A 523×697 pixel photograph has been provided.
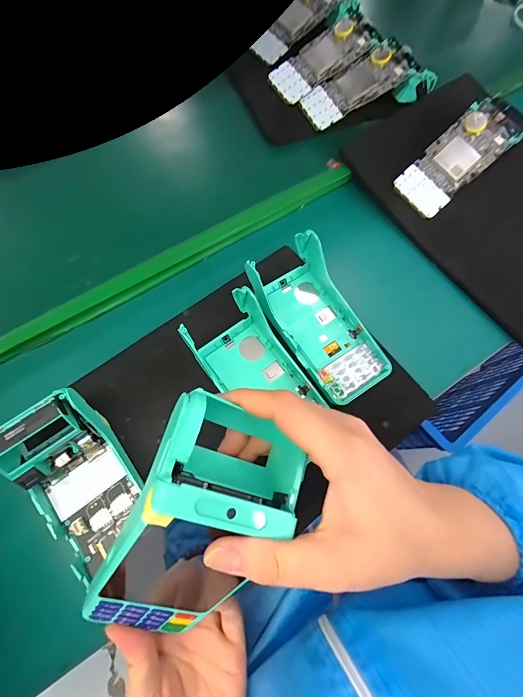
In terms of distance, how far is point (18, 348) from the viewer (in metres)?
0.35

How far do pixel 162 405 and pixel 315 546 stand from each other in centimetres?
21.9

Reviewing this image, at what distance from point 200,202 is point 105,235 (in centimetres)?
35.3

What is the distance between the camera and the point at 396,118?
0.46 m

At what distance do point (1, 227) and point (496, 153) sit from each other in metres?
1.23

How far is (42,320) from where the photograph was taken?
1.184ft

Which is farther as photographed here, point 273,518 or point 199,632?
point 199,632

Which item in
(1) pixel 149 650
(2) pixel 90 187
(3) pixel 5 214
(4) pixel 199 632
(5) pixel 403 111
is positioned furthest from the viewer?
(2) pixel 90 187

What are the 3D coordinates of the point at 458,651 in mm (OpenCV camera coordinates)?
(107, 164, 182)

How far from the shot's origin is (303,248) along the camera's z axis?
0.36 meters

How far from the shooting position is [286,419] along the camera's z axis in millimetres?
178

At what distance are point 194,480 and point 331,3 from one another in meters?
0.64

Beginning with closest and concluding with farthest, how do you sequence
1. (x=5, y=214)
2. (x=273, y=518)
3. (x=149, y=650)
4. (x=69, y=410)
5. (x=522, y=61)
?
1. (x=273, y=518)
2. (x=149, y=650)
3. (x=69, y=410)
4. (x=522, y=61)
5. (x=5, y=214)

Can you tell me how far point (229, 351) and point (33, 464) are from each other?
195 millimetres

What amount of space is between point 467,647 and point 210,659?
0.17 metres

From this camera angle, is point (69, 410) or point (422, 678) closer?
point (422, 678)

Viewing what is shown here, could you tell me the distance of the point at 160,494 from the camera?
0.486 ft

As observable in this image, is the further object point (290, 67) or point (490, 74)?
point (490, 74)

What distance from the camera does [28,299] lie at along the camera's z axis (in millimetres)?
1081

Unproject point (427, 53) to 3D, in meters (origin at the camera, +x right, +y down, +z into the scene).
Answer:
(0.437, -0.779, 0.885)

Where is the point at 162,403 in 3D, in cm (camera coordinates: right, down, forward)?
(-10.1, 5.6, 34.1)

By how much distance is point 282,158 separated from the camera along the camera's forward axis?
46.6cm

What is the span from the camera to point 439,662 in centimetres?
17.9
